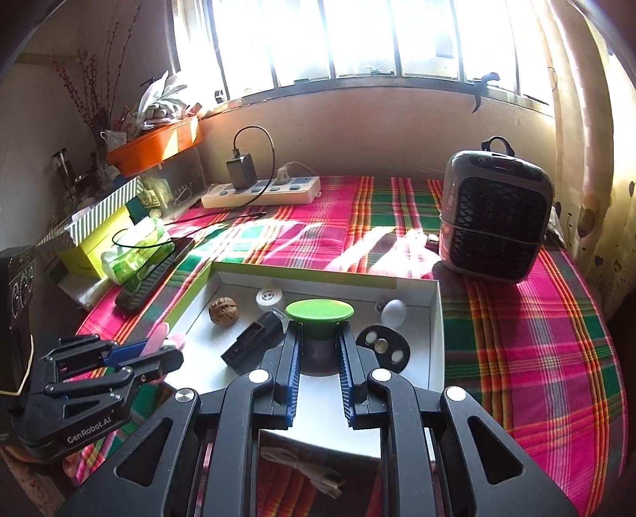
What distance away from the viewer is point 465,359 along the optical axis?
167 millimetres

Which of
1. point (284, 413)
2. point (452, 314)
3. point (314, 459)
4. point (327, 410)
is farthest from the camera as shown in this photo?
point (452, 314)

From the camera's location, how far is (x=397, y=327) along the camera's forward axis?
20.3 centimetres

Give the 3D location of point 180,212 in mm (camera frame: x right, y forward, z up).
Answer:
(-324, 512, 130)

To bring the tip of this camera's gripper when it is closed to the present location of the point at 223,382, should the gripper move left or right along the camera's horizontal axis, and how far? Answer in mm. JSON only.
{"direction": "left", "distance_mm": 81}

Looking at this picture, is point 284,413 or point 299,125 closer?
point 284,413

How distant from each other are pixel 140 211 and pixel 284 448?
2.170 feet

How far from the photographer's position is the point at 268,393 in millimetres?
74

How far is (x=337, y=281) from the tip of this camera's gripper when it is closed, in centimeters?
10.1

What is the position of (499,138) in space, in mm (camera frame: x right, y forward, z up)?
(197, 180, 137)

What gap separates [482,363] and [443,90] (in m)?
0.493

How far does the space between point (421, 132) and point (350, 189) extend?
20.4 cm

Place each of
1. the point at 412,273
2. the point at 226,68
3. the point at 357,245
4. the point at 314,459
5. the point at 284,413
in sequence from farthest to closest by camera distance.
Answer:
the point at 226,68
the point at 357,245
the point at 412,273
the point at 314,459
the point at 284,413

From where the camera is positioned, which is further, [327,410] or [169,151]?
[169,151]

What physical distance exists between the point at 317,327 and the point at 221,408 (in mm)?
60

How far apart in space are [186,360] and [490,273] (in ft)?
1.046

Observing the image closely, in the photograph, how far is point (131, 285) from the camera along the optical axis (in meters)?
0.306

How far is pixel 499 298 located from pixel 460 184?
0.126 meters

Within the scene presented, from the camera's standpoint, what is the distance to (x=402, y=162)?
1.555 feet

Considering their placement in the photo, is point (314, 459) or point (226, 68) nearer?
point (314, 459)

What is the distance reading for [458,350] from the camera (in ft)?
0.575

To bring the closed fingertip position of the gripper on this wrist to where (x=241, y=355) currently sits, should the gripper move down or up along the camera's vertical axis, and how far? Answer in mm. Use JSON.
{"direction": "down", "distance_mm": 35}

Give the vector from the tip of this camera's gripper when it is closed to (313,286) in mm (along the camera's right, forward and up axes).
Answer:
(-4, 109, 17)

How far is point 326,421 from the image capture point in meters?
0.151

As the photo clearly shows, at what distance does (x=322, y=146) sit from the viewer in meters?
0.508

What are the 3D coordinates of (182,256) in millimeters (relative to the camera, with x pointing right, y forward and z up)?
(-209, 341, 16)

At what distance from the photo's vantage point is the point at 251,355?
185mm
